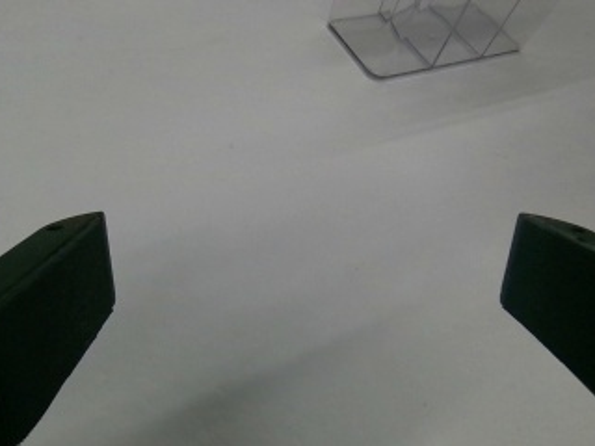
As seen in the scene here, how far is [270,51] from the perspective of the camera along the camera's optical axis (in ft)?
0.76

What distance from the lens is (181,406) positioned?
0.13 meters

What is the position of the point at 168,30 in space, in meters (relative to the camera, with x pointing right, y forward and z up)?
(-0.073, 0.225, 0.109)

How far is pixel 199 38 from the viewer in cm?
22.6

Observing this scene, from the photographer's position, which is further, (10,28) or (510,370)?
(10,28)

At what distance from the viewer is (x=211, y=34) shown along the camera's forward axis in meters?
0.23

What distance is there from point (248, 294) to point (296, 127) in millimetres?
93

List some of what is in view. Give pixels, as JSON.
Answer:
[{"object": "clear organizer", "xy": [428, 38]}]

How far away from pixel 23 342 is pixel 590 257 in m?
0.10

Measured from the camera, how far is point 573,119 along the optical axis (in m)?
0.25

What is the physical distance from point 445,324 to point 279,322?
0.217 feet

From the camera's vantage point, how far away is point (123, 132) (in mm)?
180

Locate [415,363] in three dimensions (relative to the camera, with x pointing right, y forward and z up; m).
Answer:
(0.043, 0.150, -0.052)

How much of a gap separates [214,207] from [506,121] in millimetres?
179

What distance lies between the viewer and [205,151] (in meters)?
0.18

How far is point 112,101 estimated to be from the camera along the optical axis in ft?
0.62

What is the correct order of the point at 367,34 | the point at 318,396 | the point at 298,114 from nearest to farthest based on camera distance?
the point at 318,396 < the point at 298,114 < the point at 367,34

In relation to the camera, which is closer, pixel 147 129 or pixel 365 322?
pixel 365 322
